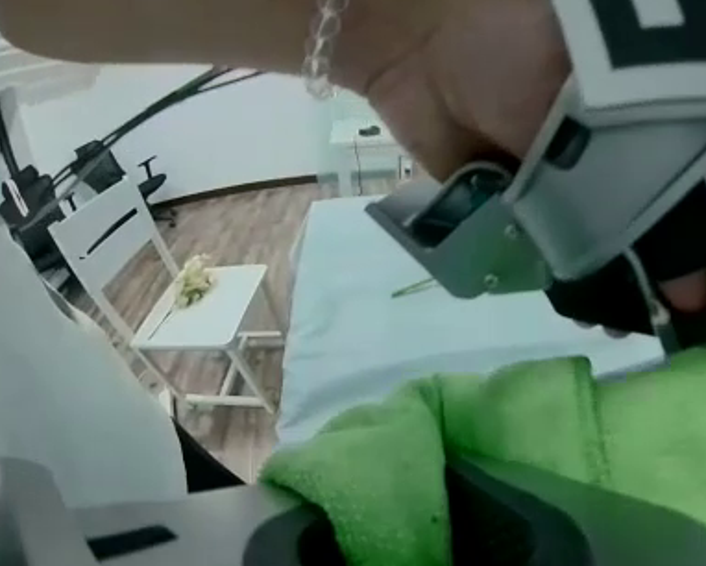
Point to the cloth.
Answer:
(570, 430)

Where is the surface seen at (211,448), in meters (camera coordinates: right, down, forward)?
(-0.584, 0.621, 0.980)

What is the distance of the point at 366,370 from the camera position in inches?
8.08

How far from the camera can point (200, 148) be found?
2.885 metres

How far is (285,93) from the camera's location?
2.536 m

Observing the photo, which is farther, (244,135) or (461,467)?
(244,135)

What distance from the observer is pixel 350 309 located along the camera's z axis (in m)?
0.264

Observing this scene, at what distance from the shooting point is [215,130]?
2767 mm

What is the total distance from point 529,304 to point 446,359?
119 mm

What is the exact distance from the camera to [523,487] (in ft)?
0.184

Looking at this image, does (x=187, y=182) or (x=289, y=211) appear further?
(x=187, y=182)

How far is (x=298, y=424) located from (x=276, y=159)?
3203mm

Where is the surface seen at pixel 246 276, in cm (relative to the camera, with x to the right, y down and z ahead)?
(-38.7, -2.7, 103.3)

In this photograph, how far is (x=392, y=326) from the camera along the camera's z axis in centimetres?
24.0

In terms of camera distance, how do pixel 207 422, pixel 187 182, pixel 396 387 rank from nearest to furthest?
pixel 396 387 < pixel 207 422 < pixel 187 182

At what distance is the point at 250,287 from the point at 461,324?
2.866 ft

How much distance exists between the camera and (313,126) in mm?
2728

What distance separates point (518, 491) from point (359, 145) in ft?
4.417
